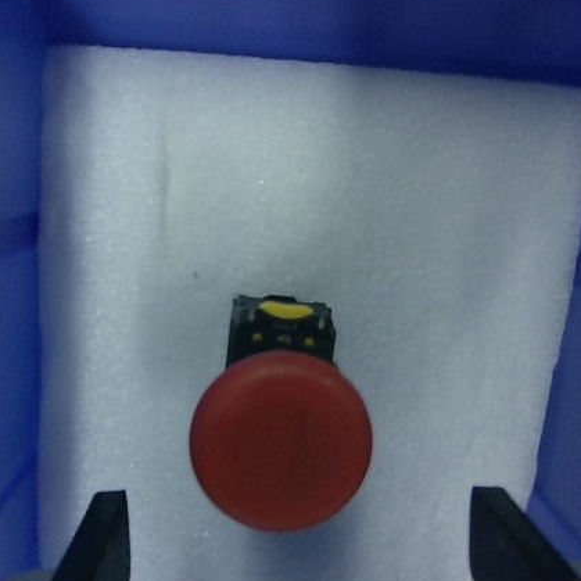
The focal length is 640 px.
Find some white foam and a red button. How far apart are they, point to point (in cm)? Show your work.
White foam: pixel (412, 201), depth ≈ 20.1 cm
Red button: pixel (279, 438), depth ≈ 13.1 cm
Difference across the image ≈ 7.3 cm
Depth difference = 20.1 - 13.1 = 7.0 cm
Straight-line distance = √(difference across the image² + depth difference²) = √(7.3² + 7.0²) = 10.1 cm
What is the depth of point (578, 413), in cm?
19.6
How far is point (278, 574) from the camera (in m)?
0.221
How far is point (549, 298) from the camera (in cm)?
20.6
